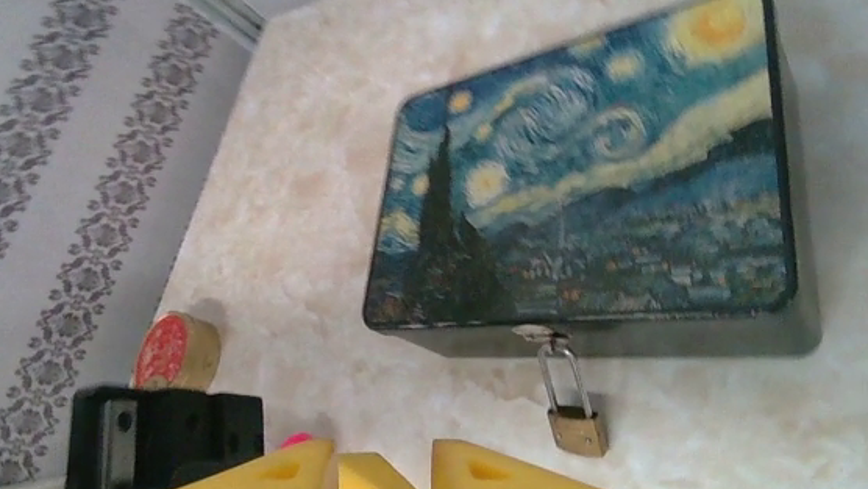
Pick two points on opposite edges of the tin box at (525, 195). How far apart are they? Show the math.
Actual span ≈ 24.6 cm
Opposite edges: (378, 212), (799, 165)
Apparent span = sqrt((799 - 378)^2 + (212 - 165)^2) = 424 px
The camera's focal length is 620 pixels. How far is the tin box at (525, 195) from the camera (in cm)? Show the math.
Depth = focal length * actual span / apparent span = 620 * 24.6 / 424 = 36.0 cm
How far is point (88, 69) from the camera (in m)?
0.763
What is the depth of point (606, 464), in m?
0.352
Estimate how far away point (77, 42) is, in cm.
75.3
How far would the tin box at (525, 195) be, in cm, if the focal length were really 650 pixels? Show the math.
Depth = focal length * actual span / apparent span = 650 * 24.6 / 424 = 37.7 cm
